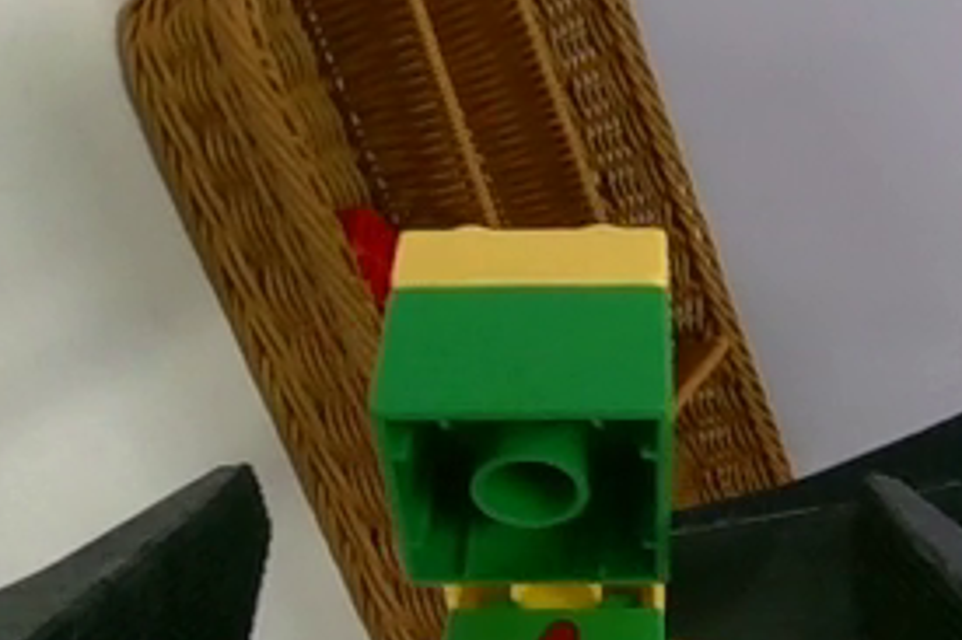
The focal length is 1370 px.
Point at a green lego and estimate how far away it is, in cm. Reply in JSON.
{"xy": [519, 407], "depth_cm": 14.0}
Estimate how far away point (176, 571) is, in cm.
12.0
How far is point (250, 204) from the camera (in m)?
0.468
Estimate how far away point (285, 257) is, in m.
0.467
